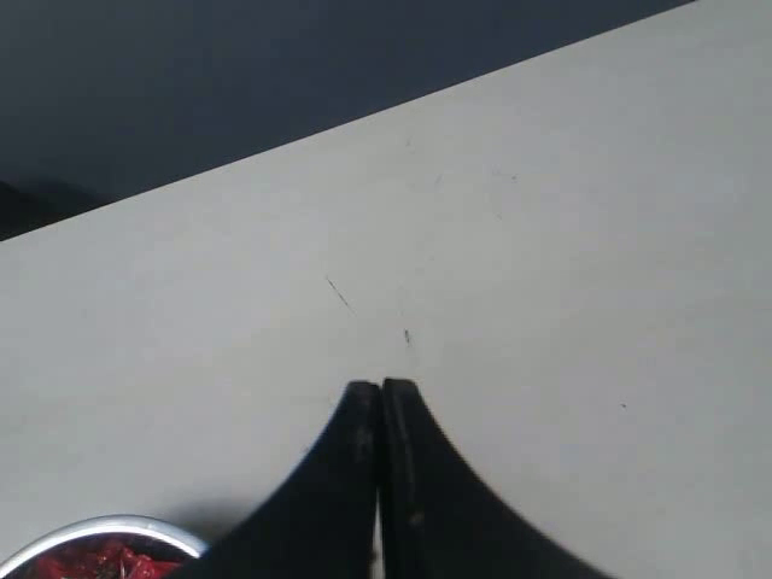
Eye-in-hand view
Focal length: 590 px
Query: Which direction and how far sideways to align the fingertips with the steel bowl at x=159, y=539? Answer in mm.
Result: left: 106 mm
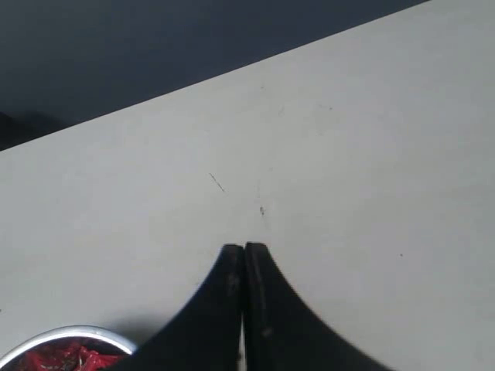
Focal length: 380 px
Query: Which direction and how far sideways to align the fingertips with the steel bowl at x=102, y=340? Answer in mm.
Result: left: 106 mm
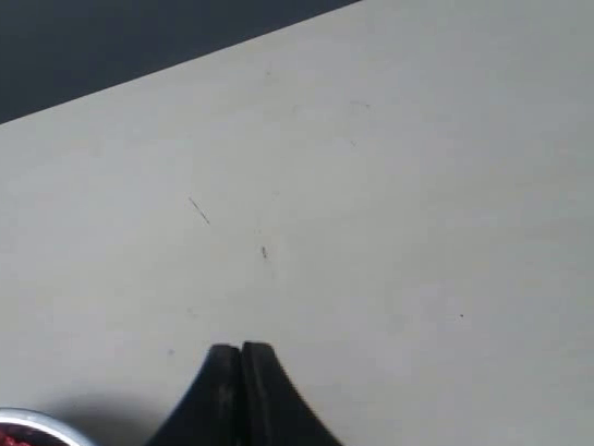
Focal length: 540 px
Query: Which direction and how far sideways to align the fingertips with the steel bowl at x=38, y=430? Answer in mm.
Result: left: 107 mm
